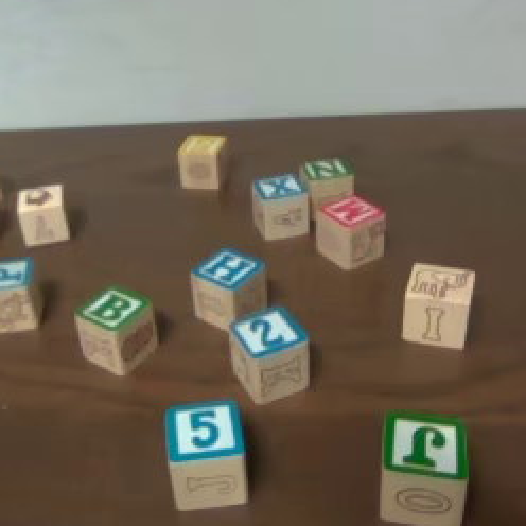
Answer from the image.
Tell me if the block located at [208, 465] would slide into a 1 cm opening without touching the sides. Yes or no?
no
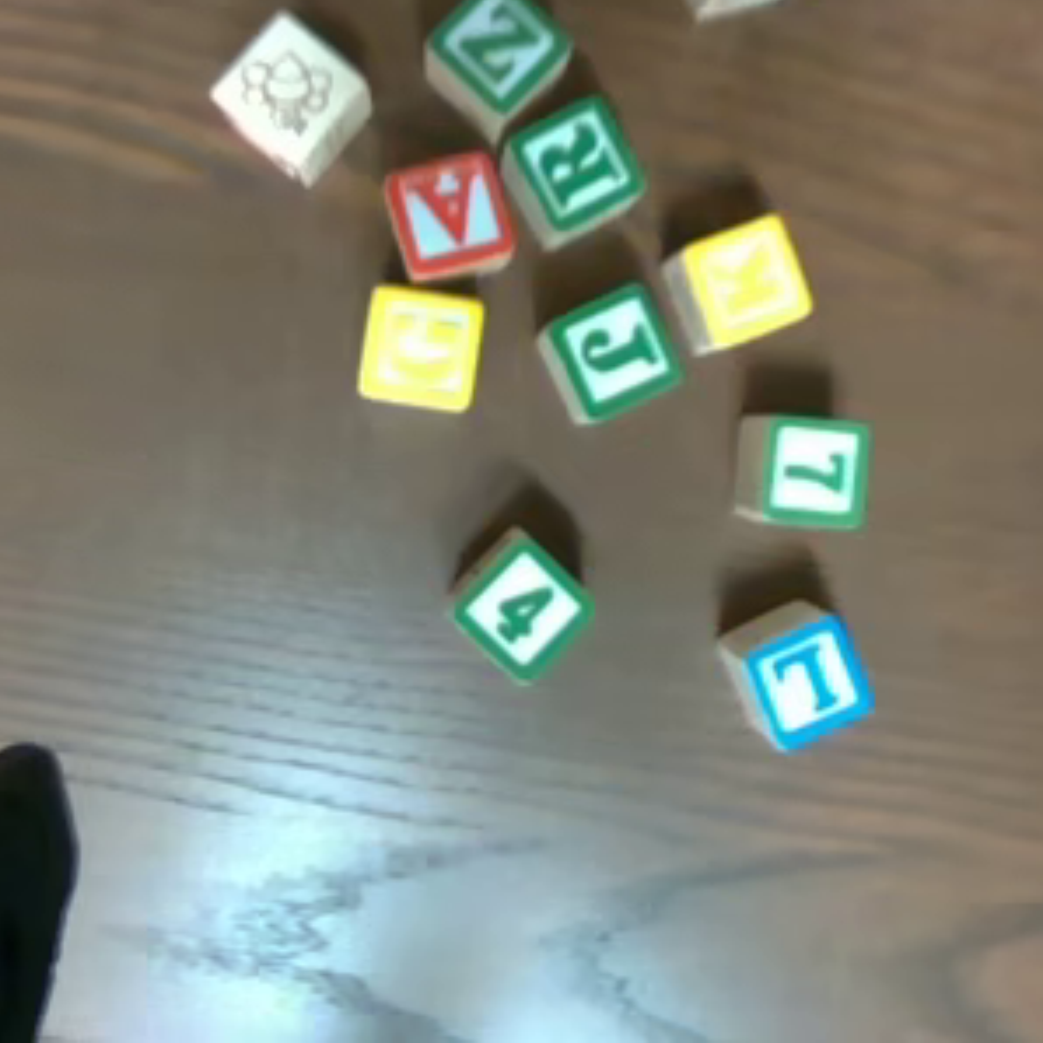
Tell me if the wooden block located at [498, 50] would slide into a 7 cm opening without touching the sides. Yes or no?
yes
